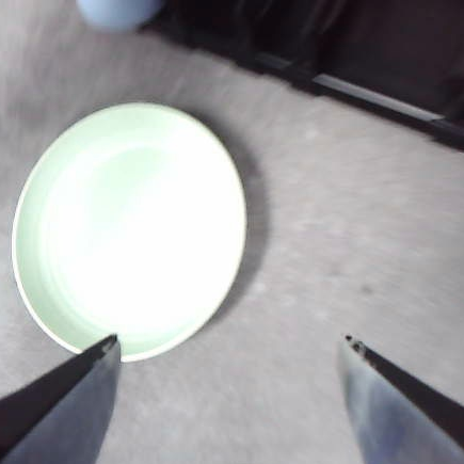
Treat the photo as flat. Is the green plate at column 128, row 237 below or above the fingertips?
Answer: above
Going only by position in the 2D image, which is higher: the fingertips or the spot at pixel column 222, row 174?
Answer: the spot at pixel column 222, row 174
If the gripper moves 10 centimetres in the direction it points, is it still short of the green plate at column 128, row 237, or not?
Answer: yes
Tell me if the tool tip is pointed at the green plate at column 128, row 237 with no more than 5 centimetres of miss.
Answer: no
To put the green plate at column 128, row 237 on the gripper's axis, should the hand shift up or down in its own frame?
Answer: down
